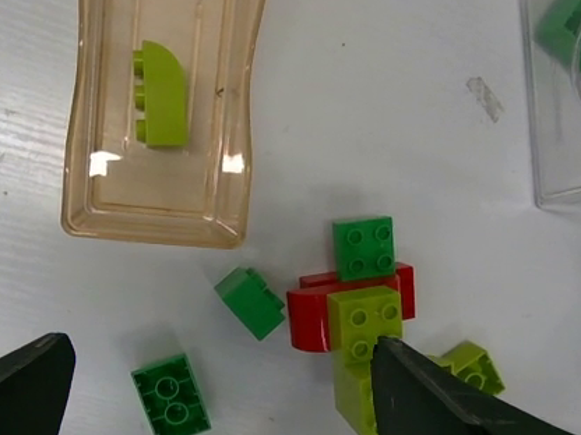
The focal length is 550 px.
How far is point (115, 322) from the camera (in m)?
0.311
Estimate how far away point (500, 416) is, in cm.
8.9
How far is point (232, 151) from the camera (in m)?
0.303
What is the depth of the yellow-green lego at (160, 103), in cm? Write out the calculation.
Actual span ≈ 4.7 cm
Edge pixels: (158, 43), (162, 146)
Span in the image = sqrt((162 - 158)^2 + (146 - 43)^2) = 103 px
Distance = focal length * actual span / span in the image = 550 * 4.7 / 103 = 25.1 cm
